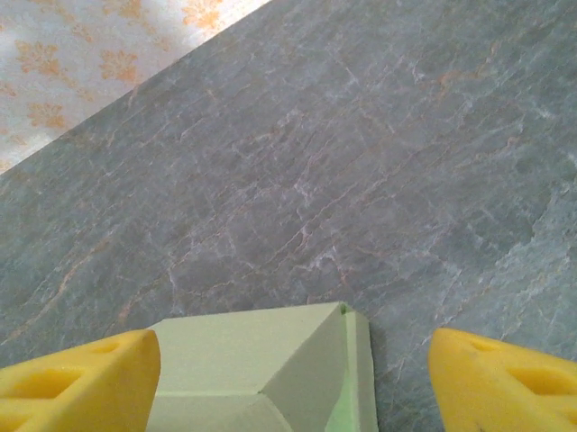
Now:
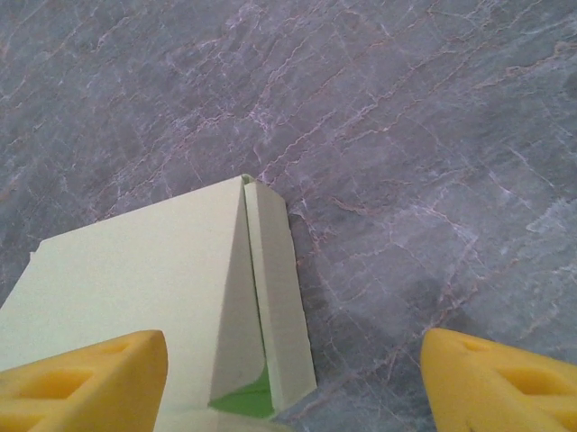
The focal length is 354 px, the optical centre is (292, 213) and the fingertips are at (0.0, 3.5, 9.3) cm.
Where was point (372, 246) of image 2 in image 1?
[385, 279]
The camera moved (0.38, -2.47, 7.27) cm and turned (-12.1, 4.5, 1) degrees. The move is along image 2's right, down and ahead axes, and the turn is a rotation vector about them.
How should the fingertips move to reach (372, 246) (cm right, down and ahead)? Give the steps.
In image 1: (385, 279)
Lens distortion: small
Corrected for the turn = (385, 279) rotated by (12.1, -4.5, -1) degrees = (355, 202)
Disparity in y = 202 − 246 = -44 px
Pixels from centre = 202 − 213 = -11 px
Depth = (focal length × move down − pixels from centre × move ahead) ÷ disparity = (354 × (-2.47) − (-11) × 7.27) ÷ (-44) = (-874.38 − (-79.97)) ÷ (-44) = -794.41 ÷ (-44) = 18.1 cm
Right of the camera = (x − centre x) × depth ÷ focal length = (372 − 292) × 18.1 ÷ 354 = 4.1 cm
Down from the camera = (y − centre y) × depth ÷ focal length = (246 − 213) × 18.1 ÷ 354 = 1.7 cm
Offset = (right, down, depth) − fingertips = (4.1, 1.7, 18.1) − (0.0, 3.5, 9.3) = (4.1, -1.8, 8.8) cm
Between the fingers? no
